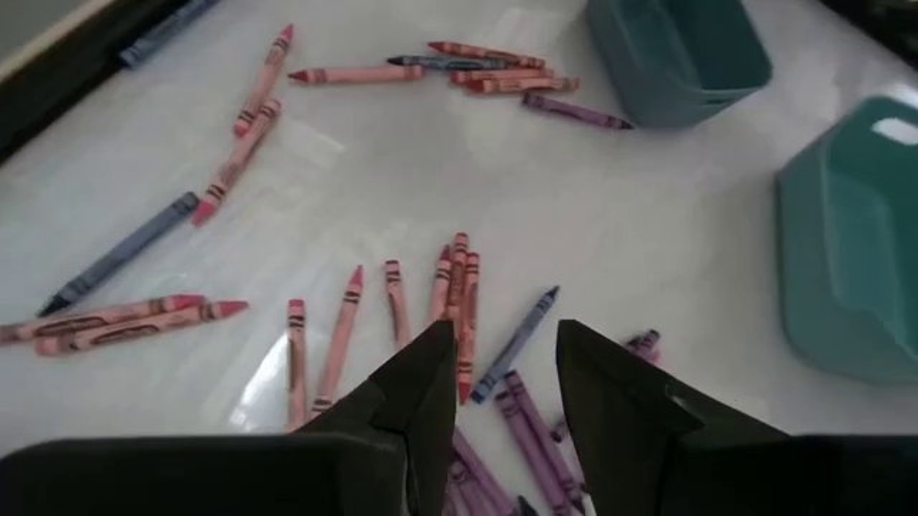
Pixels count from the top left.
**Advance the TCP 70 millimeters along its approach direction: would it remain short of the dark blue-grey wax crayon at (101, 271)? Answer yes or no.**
Yes

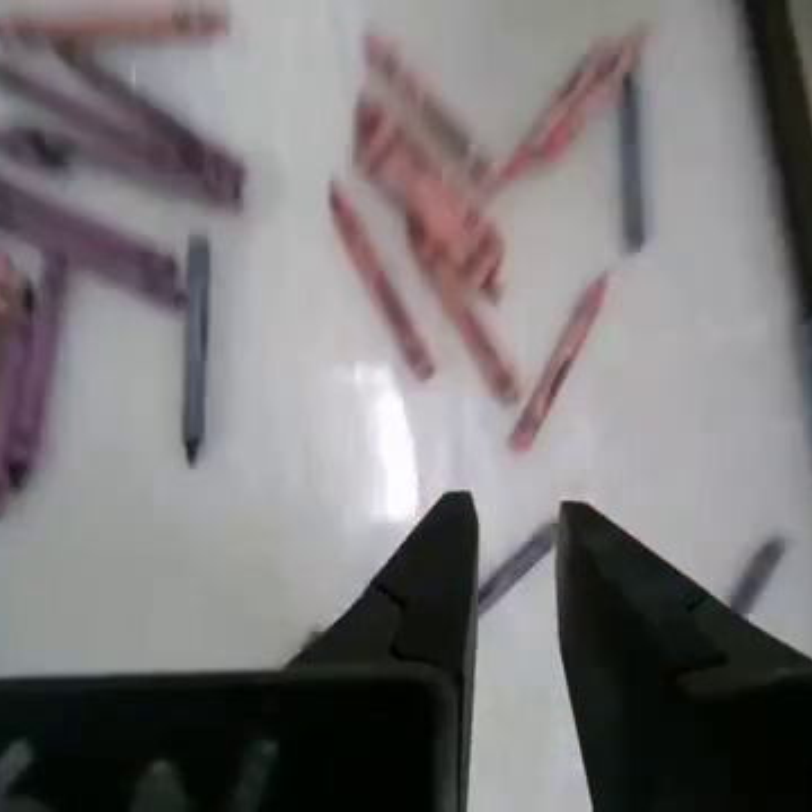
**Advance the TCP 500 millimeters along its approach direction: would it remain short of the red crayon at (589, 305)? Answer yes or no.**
No

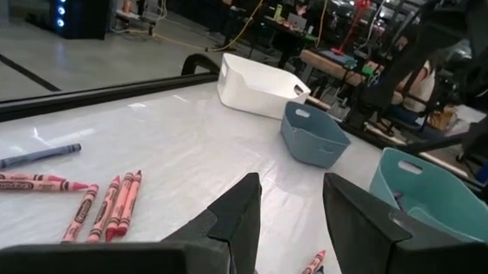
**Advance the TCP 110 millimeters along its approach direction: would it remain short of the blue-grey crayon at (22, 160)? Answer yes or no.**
Yes

